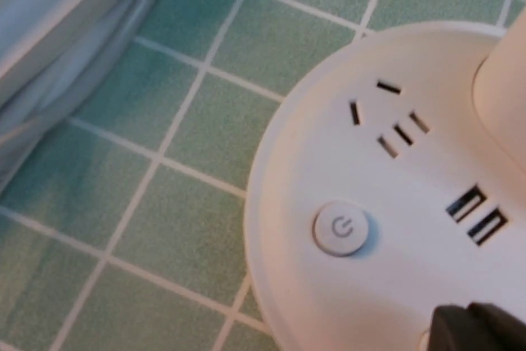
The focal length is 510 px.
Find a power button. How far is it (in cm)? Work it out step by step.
Location: (341, 222)
Endpoints: (313, 228), (368, 228)
Span in pixels = 368 − 313 = 55 px
Real span ≈ 1.5 cm
Depth = focal length × real span / span in pixels = 510 × 1.5 / 55 = 13.9 cm
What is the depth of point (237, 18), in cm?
19.1
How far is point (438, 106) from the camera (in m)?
0.15
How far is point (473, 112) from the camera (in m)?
0.15
